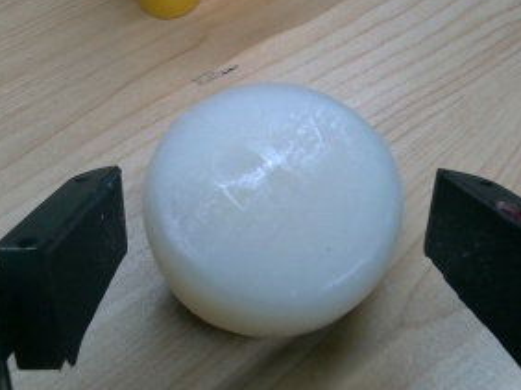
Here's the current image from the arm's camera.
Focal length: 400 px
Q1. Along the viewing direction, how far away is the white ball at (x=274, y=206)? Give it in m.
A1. Looks like 0.092 metres.

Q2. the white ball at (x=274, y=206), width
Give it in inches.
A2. Close to 2.4 inches.

